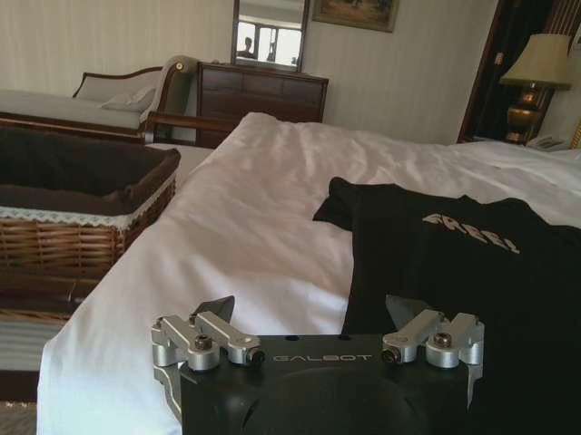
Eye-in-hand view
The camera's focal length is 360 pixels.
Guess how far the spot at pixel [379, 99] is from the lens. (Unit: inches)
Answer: Around 142.0 inches.
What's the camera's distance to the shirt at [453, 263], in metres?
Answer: Around 0.481 metres.
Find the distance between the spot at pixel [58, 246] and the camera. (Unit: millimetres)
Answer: Around 470 millimetres.
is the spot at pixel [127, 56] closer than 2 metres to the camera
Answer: No.
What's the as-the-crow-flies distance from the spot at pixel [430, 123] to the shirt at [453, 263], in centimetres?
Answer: Around 362.4 centimetres.
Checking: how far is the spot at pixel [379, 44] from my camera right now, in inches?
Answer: Around 134.7 inches.
